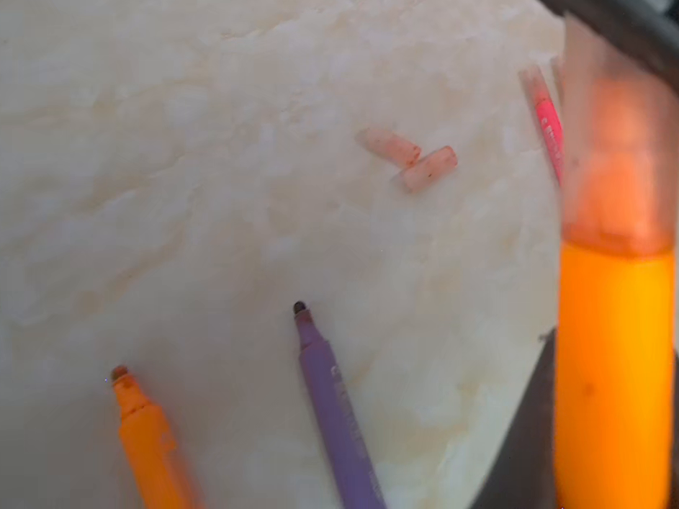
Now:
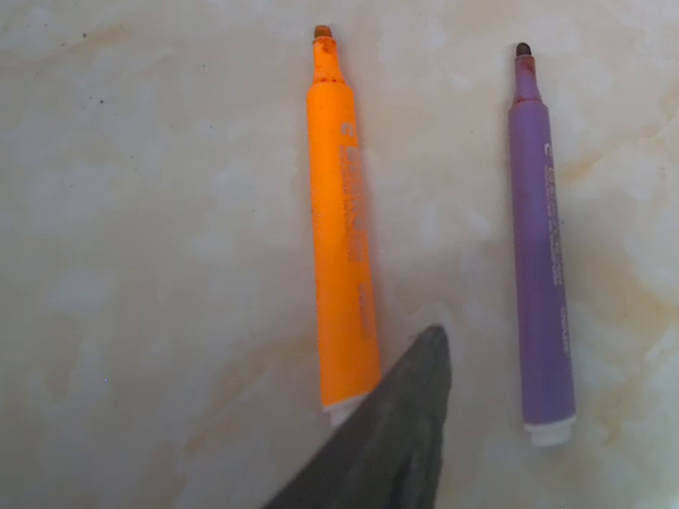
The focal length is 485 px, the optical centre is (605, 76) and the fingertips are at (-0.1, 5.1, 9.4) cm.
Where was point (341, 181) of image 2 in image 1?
[172, 478]
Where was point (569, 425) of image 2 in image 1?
out of view
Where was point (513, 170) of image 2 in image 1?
[313, 400]
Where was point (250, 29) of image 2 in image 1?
[41, 400]
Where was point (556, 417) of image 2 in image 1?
out of view
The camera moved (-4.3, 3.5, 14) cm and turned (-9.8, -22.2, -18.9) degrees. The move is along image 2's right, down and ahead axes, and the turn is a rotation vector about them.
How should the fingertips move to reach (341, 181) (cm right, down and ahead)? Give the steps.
Same point in image 1: (172, 478)
Lens distortion: small, but non-square pixels can throw off triangulation
Depth by eye ≈ 15.7 cm
Right of the camera ≈ -8.5 cm
Down from the camera ≈ 3.2 cm
Offset = (right, down, depth) - fingertips = (-8.5, 3.2, 15.7) - (-0.1, 5.1, 9.4) = (-8.4, -1.9, 6.3) cm
If I closed now, would that point be between the fingertips? no
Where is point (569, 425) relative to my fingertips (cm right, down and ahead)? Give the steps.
Same point in image 1: out of view, so can't triangulate
Depth by eye ≈ 14.4 cm
Right of the camera ≈ -1.0 cm
Down from the camera ≈ 9.7 cm
Offset = (right, down, depth) - fingertips = (-1.0, 9.7, 14.4) - (-0.1, 5.1, 9.4) = (-0.9, 4.6, 5.0) cm
If I closed now, would that point be between the fingertips? no
